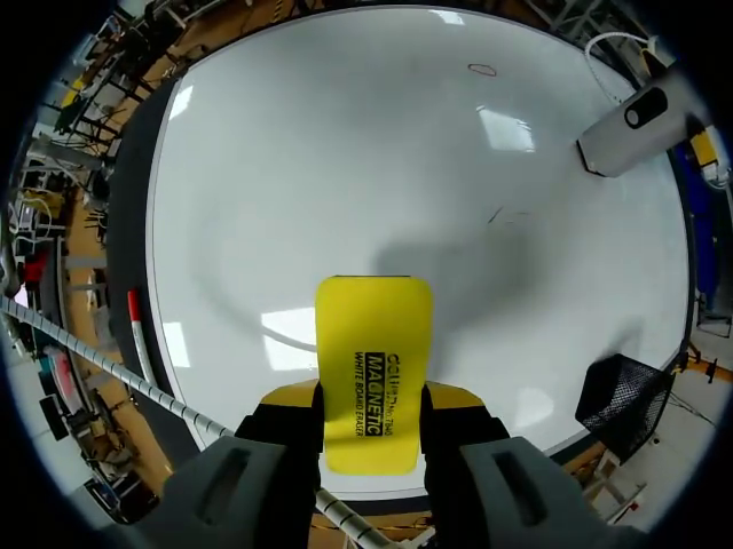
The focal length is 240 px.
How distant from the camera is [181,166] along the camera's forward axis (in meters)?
0.175

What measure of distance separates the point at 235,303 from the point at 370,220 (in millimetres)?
128

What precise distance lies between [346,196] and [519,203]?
0.137 m

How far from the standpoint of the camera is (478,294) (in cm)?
16.6

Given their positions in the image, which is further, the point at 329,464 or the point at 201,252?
the point at 201,252

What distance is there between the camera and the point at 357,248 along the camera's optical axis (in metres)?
0.169

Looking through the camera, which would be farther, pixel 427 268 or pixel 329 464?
pixel 427 268

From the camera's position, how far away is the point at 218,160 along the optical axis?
0.173 meters

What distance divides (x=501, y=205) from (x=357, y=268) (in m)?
0.121

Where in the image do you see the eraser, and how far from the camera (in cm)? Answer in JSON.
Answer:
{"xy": [373, 366], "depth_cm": 9.2}

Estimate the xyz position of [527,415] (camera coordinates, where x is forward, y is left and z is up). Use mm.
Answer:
(169, -148, -130)

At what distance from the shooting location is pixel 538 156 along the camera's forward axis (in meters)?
0.157

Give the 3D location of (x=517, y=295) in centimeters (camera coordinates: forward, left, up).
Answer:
(16.5, -11.3, -1.2)

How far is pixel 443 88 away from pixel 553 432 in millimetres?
368

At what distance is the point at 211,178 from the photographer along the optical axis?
0.570 ft

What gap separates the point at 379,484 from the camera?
0.179m

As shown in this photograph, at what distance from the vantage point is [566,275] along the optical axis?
16.1 centimetres
